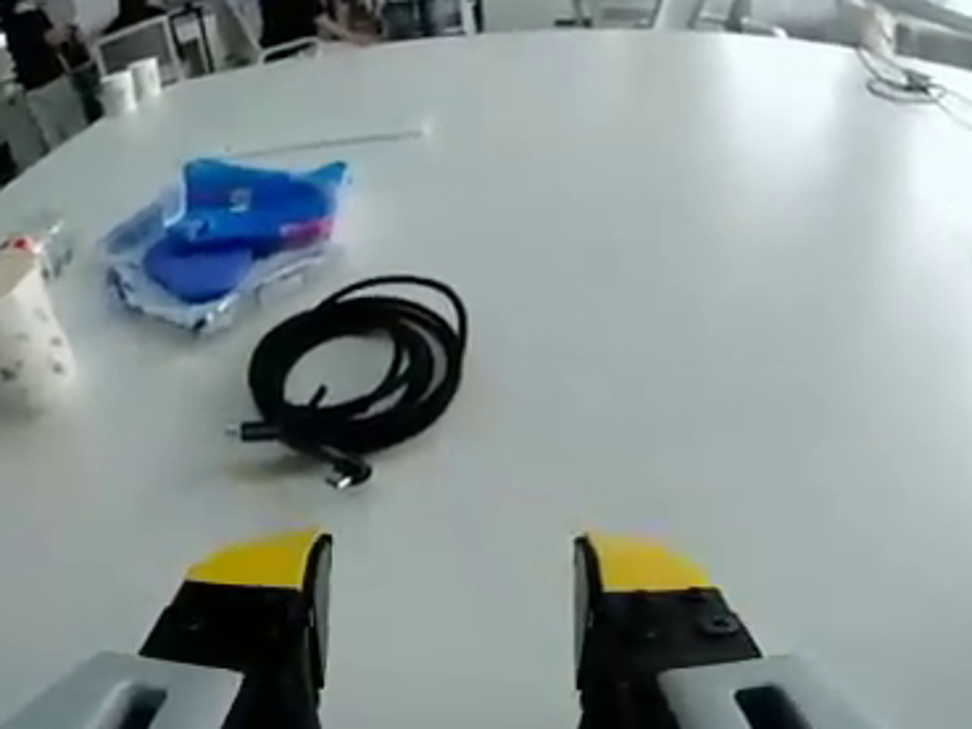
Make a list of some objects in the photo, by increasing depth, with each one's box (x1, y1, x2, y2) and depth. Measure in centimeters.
1. coiled black cable: [237, 276, 469, 487]; 25.5 cm
2. blue plastic package: [100, 158, 348, 332]; 37.0 cm
3. white office chair: [95, 16, 184, 84]; 236.3 cm

